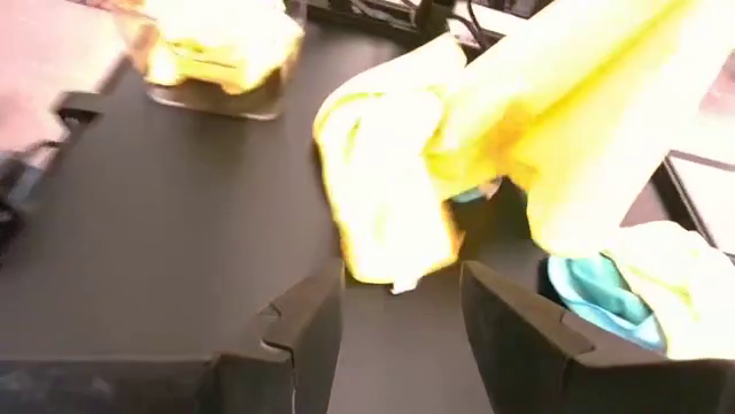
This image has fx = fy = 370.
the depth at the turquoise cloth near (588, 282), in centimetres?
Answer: 37.6
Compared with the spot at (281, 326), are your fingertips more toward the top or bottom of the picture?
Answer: top
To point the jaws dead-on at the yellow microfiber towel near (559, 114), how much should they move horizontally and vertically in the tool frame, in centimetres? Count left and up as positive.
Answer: (-14.3, 2.3)
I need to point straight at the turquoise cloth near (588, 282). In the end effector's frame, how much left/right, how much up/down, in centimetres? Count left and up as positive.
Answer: (-21.2, -14.5)
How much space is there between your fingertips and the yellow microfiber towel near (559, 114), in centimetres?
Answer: 25.7
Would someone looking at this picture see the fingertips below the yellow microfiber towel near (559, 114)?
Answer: yes
